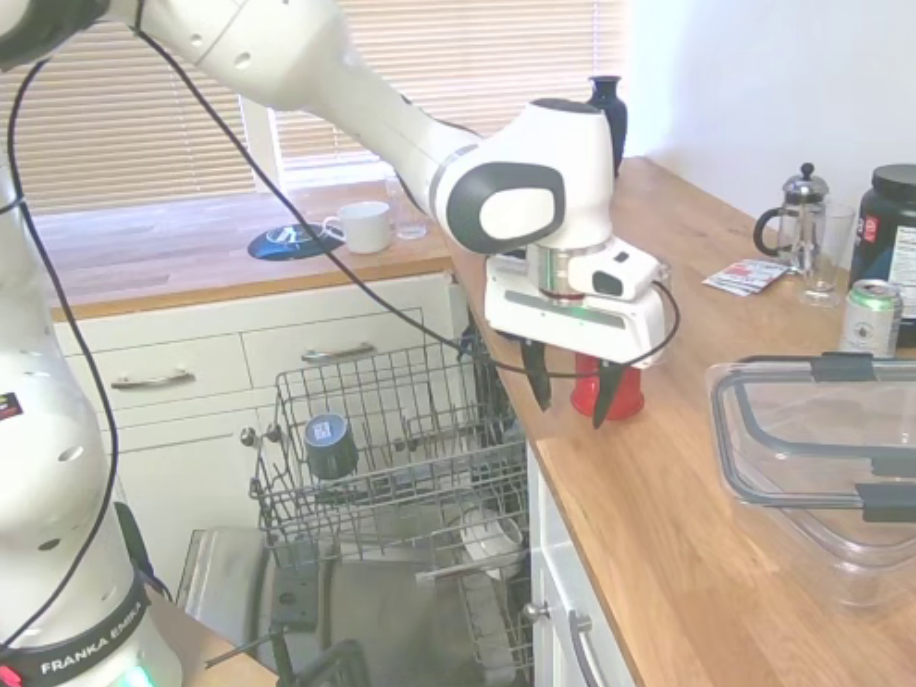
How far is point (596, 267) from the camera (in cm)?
68.5
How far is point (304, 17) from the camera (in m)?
0.514
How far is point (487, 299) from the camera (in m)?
0.797
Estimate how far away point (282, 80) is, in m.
0.529
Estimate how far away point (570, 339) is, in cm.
75.2
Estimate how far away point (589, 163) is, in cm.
65.6
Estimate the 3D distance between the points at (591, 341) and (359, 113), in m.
0.318
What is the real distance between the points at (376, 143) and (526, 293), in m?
0.219
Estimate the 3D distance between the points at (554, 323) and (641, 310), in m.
0.107
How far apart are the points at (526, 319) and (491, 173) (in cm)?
20.8
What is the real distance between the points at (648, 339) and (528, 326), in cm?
14.0
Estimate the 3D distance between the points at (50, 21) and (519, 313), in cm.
49.3
